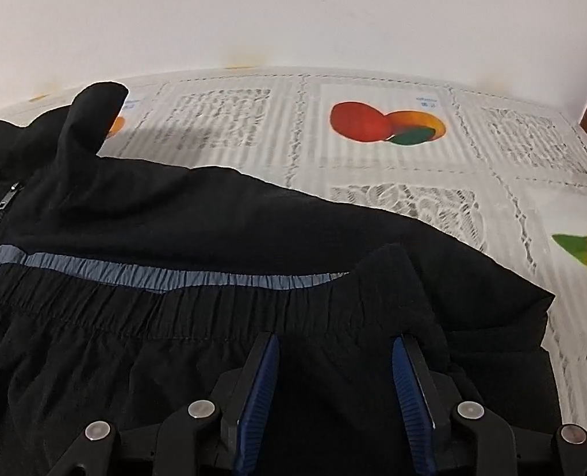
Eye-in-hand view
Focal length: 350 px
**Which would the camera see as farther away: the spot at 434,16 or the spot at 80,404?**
The spot at 434,16.

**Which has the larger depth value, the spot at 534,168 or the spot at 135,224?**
The spot at 534,168.

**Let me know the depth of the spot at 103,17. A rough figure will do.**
26cm.

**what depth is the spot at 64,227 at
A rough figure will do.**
16cm.

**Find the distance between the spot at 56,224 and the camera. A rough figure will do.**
16cm.

